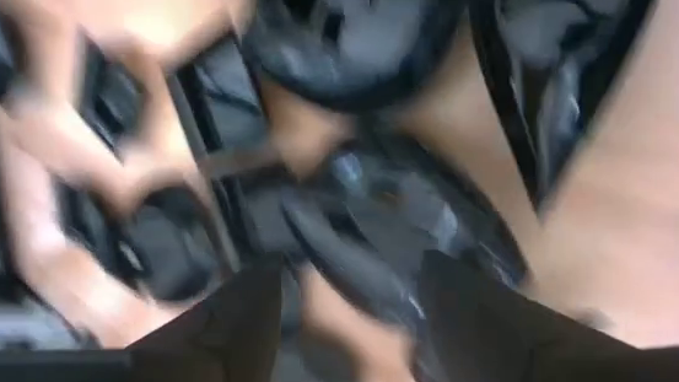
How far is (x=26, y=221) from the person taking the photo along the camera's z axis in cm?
44.0

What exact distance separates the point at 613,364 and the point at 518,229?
0.394 ft

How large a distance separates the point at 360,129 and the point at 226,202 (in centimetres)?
11.0

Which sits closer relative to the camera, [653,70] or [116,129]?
[653,70]

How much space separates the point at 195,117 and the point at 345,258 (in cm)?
12.2

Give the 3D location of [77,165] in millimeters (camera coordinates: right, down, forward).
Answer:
(-232, -23, 340)

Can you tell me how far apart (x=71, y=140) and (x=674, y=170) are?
39.8cm

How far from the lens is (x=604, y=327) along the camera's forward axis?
0.156 metres

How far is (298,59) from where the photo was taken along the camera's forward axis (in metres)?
0.168

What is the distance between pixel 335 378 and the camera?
22.7 cm

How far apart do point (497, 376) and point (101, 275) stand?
1.315 feet

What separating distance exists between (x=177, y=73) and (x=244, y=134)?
5.6 cm

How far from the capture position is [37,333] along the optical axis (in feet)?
1.462

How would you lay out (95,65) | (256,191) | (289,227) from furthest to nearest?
(95,65) > (256,191) > (289,227)

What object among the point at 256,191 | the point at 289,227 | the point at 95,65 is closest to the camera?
the point at 289,227

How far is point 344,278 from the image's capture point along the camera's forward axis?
187 millimetres

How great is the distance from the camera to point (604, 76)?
12.4 centimetres

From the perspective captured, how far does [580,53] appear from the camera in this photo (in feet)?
0.417

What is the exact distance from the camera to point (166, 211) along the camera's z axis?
0.251 metres

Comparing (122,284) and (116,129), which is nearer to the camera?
(116,129)

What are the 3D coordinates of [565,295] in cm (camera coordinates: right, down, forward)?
(8.9, 4.1, 16.1)

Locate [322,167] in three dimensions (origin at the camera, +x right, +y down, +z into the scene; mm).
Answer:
(-8, -10, 181)

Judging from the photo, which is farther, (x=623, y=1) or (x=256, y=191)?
(x=256, y=191)
